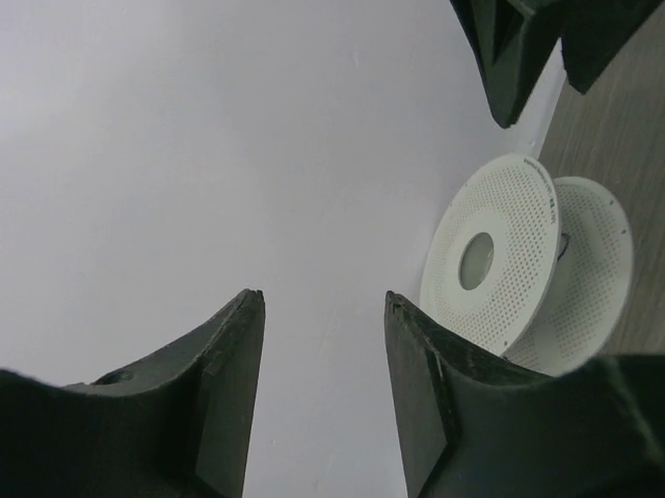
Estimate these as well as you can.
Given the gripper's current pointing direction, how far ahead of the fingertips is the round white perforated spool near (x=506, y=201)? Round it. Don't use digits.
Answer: Seventeen centimetres.
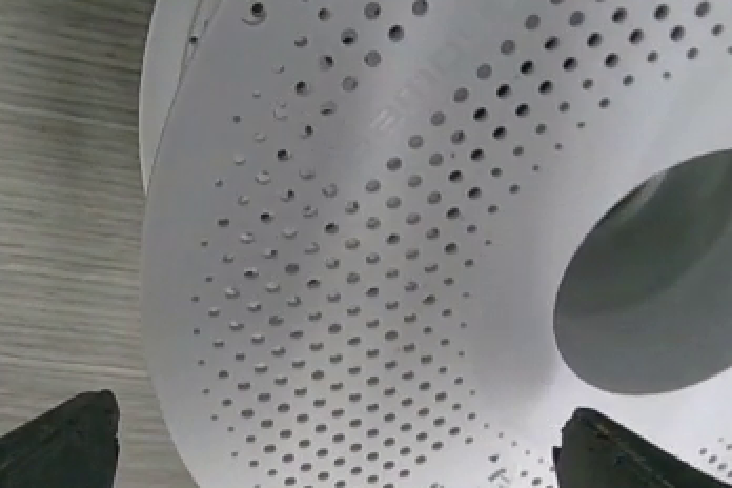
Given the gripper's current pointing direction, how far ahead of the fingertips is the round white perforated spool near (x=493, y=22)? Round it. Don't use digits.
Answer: Two centimetres.
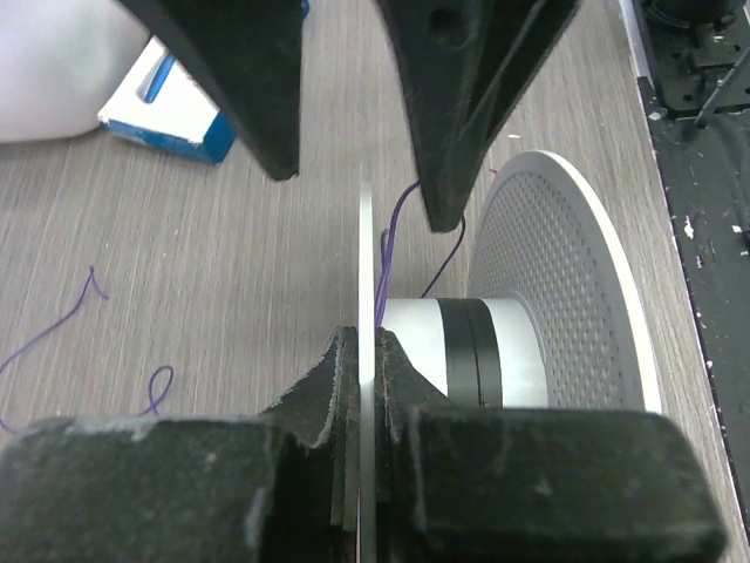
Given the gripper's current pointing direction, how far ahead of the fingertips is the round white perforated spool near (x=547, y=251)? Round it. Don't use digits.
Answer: Two centimetres.
